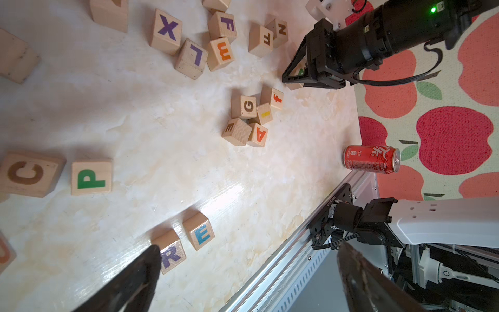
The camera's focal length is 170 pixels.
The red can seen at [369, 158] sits 43.5 centimeters from the camera.
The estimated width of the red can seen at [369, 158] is 6.1 centimeters.
